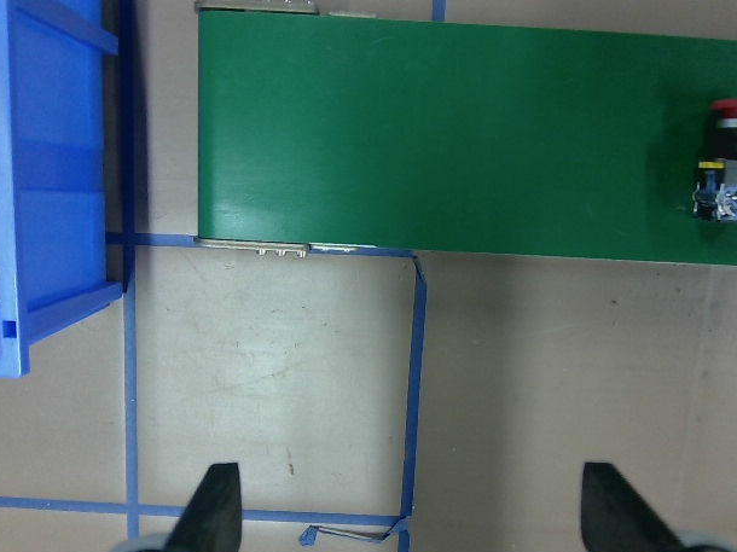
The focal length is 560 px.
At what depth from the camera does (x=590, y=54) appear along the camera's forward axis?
0.364 meters

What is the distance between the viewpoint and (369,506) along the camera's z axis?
48.9 centimetres

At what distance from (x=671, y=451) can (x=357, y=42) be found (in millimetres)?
421

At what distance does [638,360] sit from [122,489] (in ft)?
1.490

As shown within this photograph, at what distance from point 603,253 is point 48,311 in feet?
1.203

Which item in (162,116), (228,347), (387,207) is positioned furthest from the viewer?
(228,347)

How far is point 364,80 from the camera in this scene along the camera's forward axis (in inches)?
14.49

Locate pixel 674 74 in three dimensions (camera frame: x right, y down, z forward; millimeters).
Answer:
(202, -133, 367)

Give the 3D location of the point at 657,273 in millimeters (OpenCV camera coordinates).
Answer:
(237, -2, 457)

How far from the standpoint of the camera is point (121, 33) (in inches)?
16.88

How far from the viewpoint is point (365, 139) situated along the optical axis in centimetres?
37.4

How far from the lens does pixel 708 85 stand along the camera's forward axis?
36.9 cm

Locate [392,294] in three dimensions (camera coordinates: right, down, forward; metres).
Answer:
(0.019, 0.015, 0.460)

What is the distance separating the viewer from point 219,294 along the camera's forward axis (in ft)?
1.511

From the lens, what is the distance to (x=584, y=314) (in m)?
0.462

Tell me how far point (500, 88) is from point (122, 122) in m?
0.289

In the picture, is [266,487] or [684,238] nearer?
[684,238]

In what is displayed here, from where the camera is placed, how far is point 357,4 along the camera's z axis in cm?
42.5

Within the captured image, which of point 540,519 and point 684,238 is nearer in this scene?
point 684,238

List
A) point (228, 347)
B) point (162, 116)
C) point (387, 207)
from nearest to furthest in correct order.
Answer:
point (387, 207)
point (162, 116)
point (228, 347)

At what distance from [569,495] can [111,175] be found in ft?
1.534

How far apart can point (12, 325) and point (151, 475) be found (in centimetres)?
21.5
